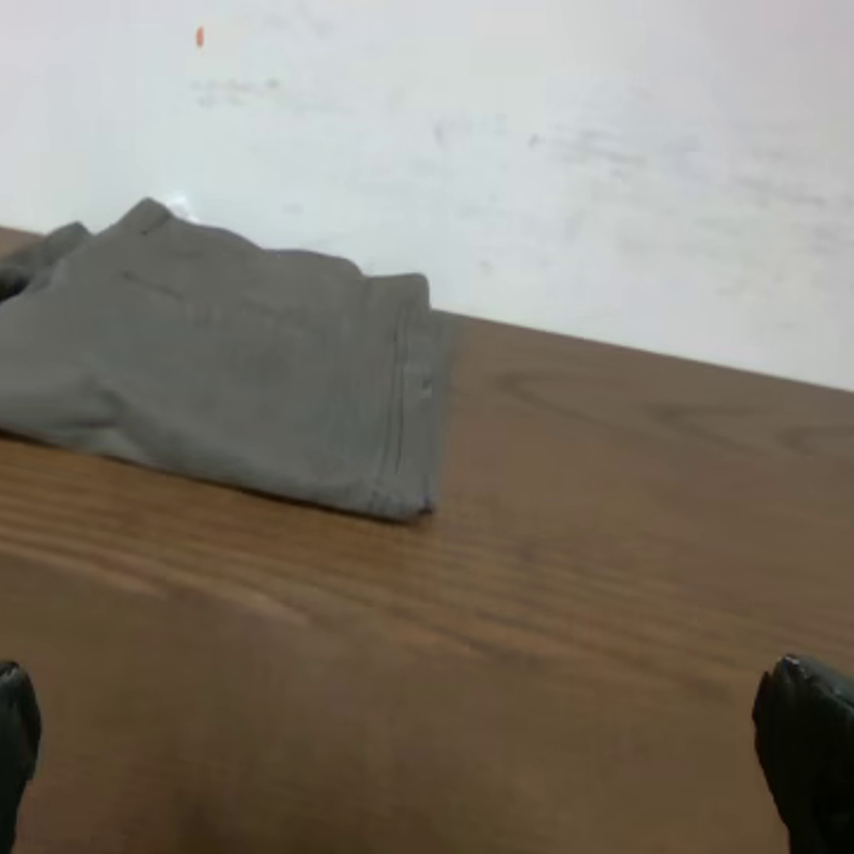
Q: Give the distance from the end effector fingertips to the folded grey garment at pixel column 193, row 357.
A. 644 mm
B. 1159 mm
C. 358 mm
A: C
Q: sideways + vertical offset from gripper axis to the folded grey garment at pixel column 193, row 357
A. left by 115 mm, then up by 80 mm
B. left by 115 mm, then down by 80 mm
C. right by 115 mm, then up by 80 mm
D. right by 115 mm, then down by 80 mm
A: B
